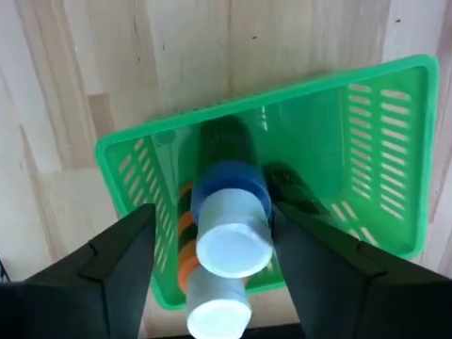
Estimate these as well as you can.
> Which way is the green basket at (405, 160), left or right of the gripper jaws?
Right.
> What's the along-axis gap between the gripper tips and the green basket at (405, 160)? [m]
0.054 m.
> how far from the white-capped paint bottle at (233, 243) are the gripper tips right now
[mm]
9 mm.
